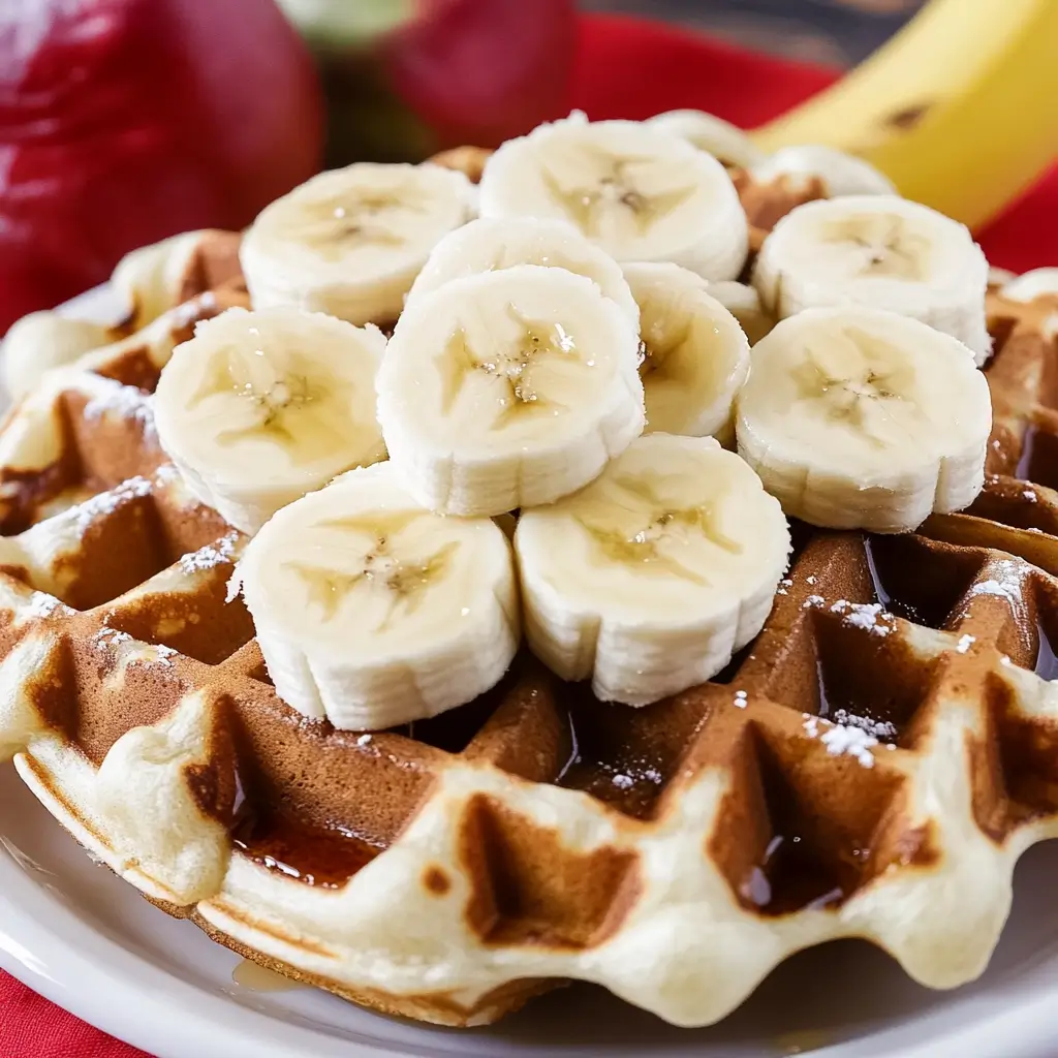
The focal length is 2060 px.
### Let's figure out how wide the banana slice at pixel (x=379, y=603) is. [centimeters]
3.3

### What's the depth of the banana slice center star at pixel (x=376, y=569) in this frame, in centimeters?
23.8

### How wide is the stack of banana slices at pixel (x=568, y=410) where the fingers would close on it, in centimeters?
9.8

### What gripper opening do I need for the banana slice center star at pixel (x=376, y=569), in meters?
0.017

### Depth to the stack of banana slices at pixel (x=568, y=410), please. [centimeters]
23.6

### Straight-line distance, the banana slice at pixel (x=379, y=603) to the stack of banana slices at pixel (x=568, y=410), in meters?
0.031

